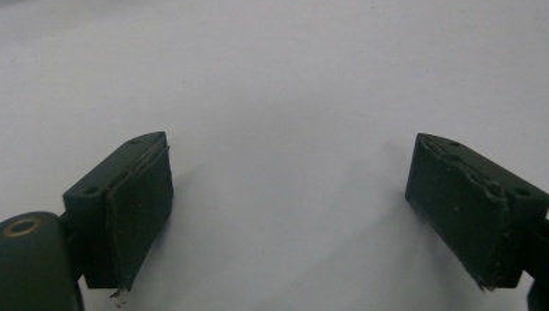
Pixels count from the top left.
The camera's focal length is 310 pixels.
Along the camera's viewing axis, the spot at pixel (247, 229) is 9.7 centimeters out.
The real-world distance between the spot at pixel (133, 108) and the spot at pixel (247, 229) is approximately 7.1 centimeters.
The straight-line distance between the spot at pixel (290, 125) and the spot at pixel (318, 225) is 4.2 centimeters.
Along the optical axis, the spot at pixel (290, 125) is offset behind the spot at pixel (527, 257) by 5.9 centimeters.
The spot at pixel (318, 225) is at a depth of 9.9 centimeters.
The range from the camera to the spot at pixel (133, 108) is 12.5 centimeters.
